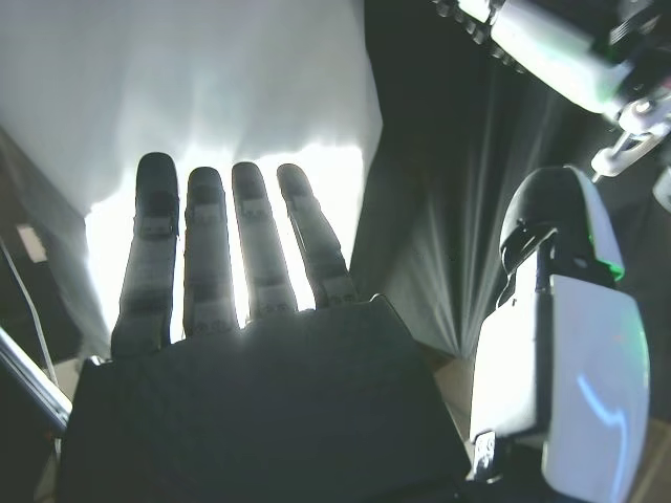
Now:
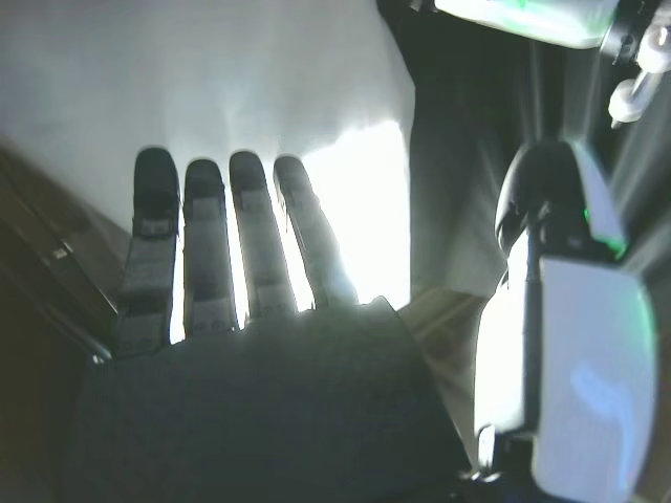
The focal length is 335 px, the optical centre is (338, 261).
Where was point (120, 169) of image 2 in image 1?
[67, 105]
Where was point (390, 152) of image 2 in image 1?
[350, 178]
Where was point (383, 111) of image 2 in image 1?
[350, 133]
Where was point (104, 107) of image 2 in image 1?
[70, 34]
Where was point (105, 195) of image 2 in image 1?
[41, 128]
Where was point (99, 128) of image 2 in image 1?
[56, 54]
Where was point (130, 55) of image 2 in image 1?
out of view
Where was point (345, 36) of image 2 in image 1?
[335, 57]
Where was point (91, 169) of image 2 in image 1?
[33, 94]
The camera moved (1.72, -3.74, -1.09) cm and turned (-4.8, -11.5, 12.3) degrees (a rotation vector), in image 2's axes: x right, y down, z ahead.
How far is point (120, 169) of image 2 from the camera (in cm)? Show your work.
In image 1: (67, 105)
Lens distortion: too large to triangulate
Estimated depth ≈ 51.6 cm
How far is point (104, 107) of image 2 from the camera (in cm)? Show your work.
In image 1: (70, 34)
Lens distortion: too large to triangulate
Estimated depth ≈ 47.8 cm
